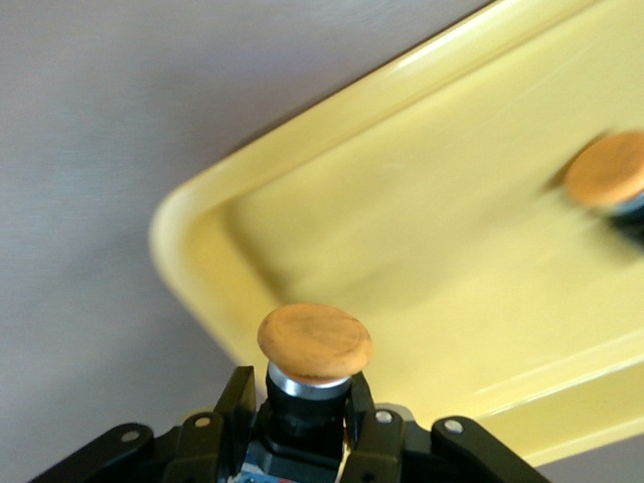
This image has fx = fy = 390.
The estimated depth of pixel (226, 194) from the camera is 6.5 in.
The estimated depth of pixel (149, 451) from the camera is 4.2 in.
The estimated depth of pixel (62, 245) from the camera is 7.9 in.
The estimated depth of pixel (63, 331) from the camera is 9.0 in.
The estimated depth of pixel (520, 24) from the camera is 5.5 in.
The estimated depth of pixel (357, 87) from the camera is 5.8 in.
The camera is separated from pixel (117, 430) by 4.2 in.
